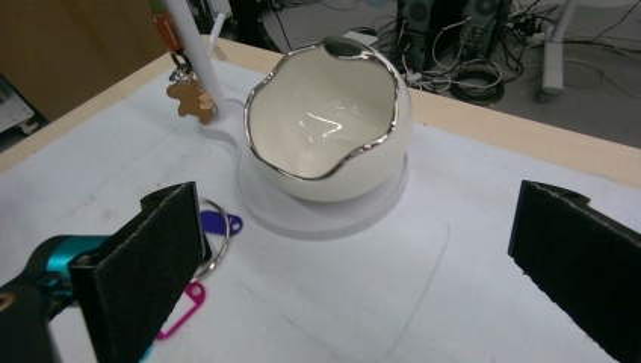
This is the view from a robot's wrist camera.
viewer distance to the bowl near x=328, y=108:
31 cm.
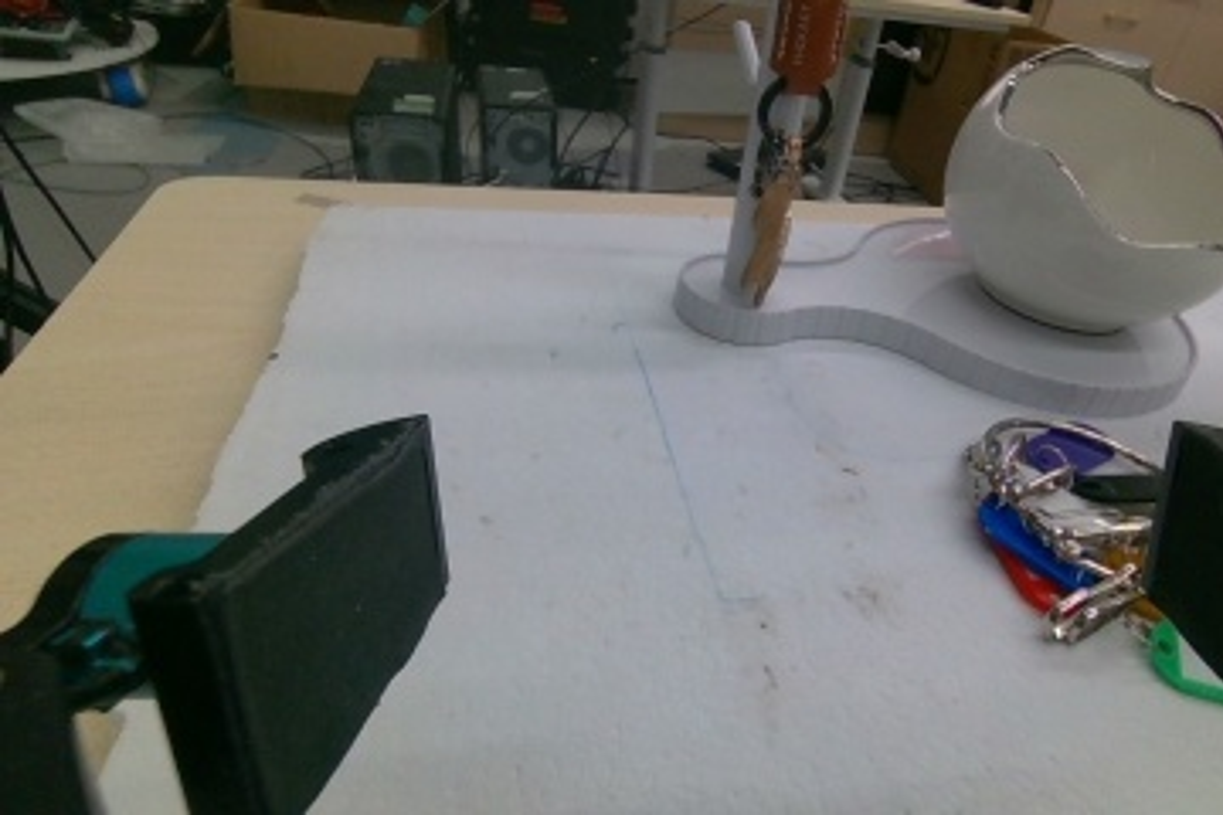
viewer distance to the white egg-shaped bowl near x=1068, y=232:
29 cm.
